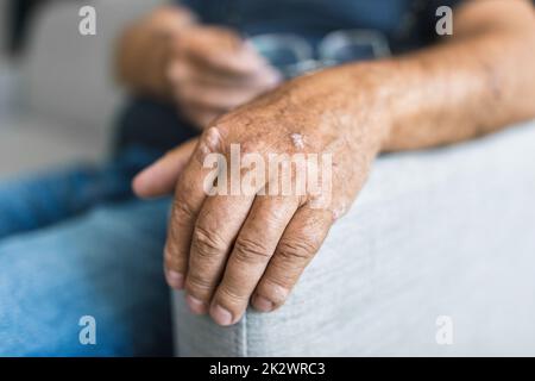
Could you tell me how long the eyeglasses is in the real world? Tell me briefly. Best guess, 5.1 inches.
If I'm looking through this camera, how far away is the eyeglasses? Tell me briefly. Around 31.8 inches.
